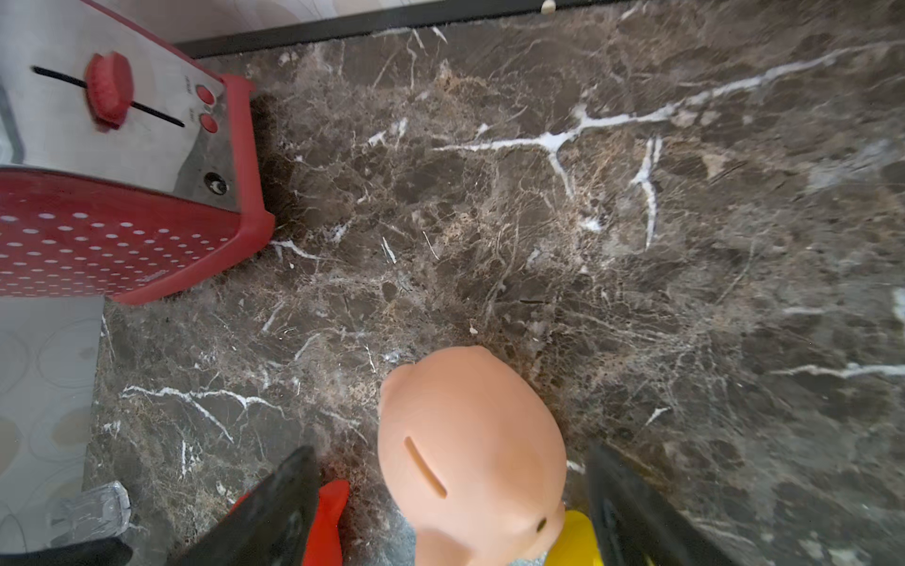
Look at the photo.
Operator: For an observer way out past the pink pig and the red polka-dot toaster, facing the camera, which would be the foreground object, the red polka-dot toaster or the pink pig?
Robot: the red polka-dot toaster
Operator: Suppose a check flags an error unless the red polka-dot toaster sits left of the gripper from the camera's view. Would the check pass?
Robot: yes
Operator: Using screen coordinates where y increases downward, is the dy needed to move a cursor from the red polka-dot toaster to the pink pig negative or positive?
Robot: positive
Operator: If you scatter-plot the objects' pixel coordinates on matplotlib's default y-up axes without inverting them, which of the red polka-dot toaster or the pink pig is plotted lower?
Robot: the red polka-dot toaster
Operator: If the arm swaps the places of the pink pig and the red polka-dot toaster, which way does the pink pig travel in the image, left or right?
Robot: left
